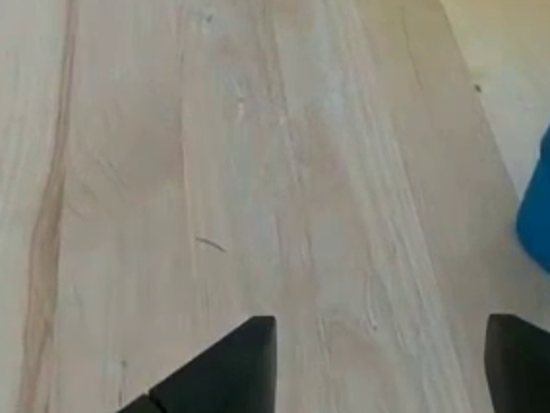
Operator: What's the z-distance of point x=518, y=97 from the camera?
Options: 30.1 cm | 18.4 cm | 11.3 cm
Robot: 30.1 cm
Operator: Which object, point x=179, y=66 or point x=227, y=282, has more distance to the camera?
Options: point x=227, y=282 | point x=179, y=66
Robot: point x=179, y=66
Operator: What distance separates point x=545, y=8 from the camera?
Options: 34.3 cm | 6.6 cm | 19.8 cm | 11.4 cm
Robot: 34.3 cm
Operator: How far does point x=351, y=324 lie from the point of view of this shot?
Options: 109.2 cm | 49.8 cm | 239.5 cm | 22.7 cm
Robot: 22.7 cm
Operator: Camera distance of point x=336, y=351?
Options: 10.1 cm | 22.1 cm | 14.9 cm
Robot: 22.1 cm
